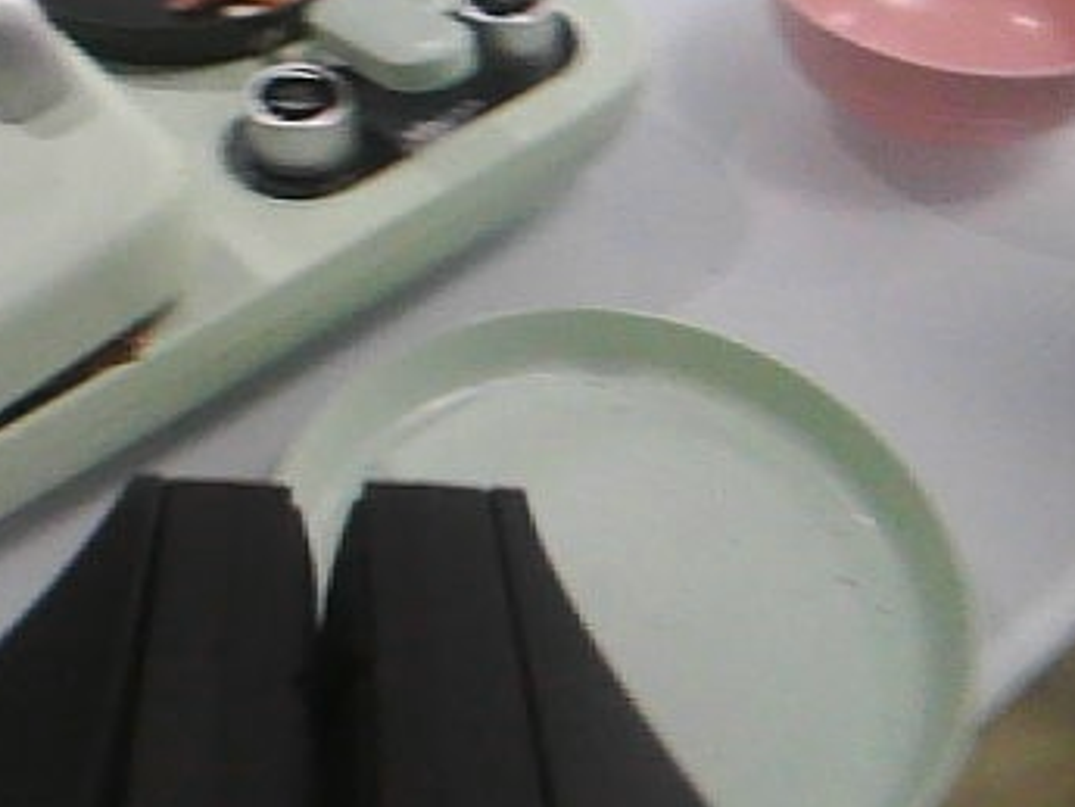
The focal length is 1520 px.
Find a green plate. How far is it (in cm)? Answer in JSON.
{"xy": [752, 556], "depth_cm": 42.8}
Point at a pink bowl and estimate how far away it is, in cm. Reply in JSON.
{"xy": [967, 1], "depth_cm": 57.9}
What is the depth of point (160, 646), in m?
0.092
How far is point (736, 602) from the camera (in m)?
0.418
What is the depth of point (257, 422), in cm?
47.6
